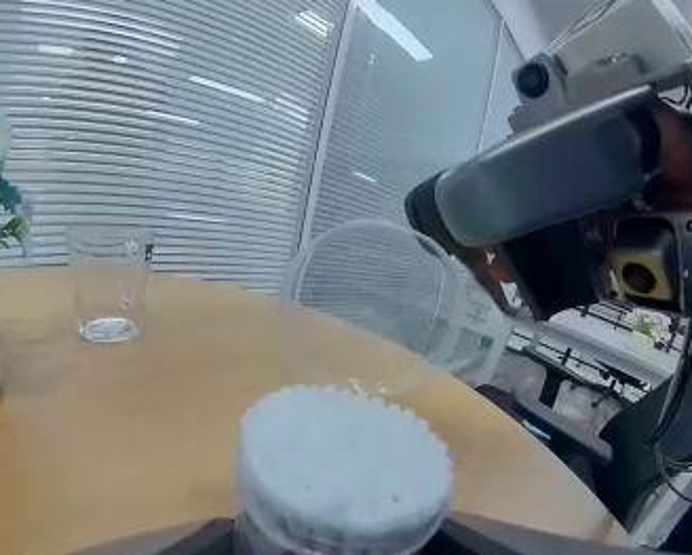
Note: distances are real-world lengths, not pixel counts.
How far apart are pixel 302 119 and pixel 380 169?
398 millimetres

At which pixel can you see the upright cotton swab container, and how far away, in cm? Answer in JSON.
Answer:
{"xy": [338, 520], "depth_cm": 4.7}

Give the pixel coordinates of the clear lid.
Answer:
[368,292]

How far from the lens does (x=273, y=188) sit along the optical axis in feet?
3.025

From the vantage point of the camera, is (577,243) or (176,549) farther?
(577,243)

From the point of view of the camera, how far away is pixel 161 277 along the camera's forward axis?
0.568m

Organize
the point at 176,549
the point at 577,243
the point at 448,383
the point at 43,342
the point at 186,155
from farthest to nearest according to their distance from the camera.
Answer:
the point at 186,155 > the point at 448,383 > the point at 43,342 > the point at 577,243 > the point at 176,549

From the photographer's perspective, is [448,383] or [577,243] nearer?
[577,243]

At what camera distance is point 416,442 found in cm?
7.0

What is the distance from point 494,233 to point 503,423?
0.236 metres

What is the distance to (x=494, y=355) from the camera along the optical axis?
1.234 meters

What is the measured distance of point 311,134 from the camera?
971mm

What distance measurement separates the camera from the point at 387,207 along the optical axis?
1.317 meters

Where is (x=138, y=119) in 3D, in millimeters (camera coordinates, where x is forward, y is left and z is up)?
(619, 447, 376)

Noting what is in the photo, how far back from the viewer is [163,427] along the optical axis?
0.496ft

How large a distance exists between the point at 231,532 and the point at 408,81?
4.821 ft

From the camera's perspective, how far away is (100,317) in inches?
9.14

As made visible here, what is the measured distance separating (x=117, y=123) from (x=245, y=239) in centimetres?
43.8

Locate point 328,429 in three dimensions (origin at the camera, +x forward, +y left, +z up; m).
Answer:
(0.069, 0.004, -0.036)
